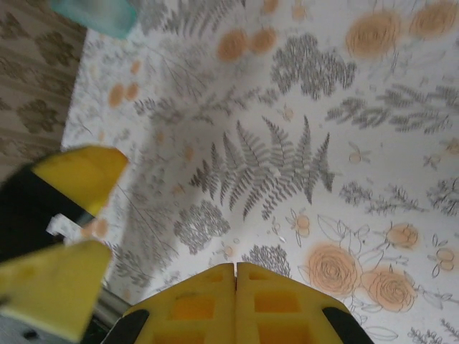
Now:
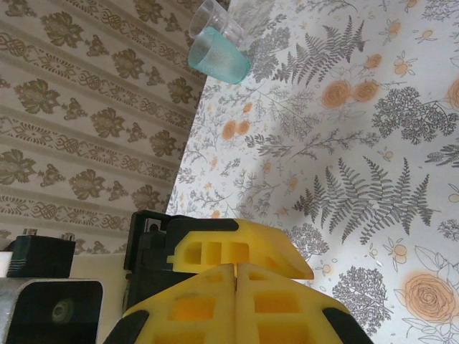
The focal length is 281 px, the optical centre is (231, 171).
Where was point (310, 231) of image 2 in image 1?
[209, 209]
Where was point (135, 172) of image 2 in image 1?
[1, 154]
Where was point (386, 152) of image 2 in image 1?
[286, 110]
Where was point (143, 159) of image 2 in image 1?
[10, 137]
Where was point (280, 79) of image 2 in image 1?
[170, 31]
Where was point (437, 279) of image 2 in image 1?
[339, 249]
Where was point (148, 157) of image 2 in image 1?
[17, 134]
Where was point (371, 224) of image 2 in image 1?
[272, 195]
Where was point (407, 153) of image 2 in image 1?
[307, 111]
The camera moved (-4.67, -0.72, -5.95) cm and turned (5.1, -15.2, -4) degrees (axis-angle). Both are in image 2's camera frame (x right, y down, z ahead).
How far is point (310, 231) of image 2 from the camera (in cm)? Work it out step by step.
Match in image 1: (209, 209)
Lens distortion: small
With the camera's turn undone = (209, 209) rotated by (-5.1, 15.2, 4) degrees = (281, 237)
Shift in x = 281 − 310 = -29 px
Pixels from centre = 281 − 231 = 50 px
Depth = (focal length × move right − pixels from centre × move ahead) ÷ shift = (281 × (-4.67) − 50 × (-5.95)) ÷ (-29) = (-1312.27 − (-297.5)) ÷ (-29) = -1014.77 ÷ (-29) = 35.0 cm
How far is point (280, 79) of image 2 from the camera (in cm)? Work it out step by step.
Match in image 1: (170, 31)
Lens distortion: small
With the camera's turn undone = (170, 31) rotated by (-5.1, 15.2, 4) degrees = (255, 62)
Shift in x = 255 − 280 = -25 px
Pixels from centre = 255 − 231 = 24 px
Depth = (focal length × move right − pixels from centre × move ahead) ÷ shift = (281 × (-4.67) − 24 × (-5.95)) ÷ (-25) = (-1312.27 − (-142.8)) ÷ (-25) = -1169.47 ÷ (-25) = 46.8 cm
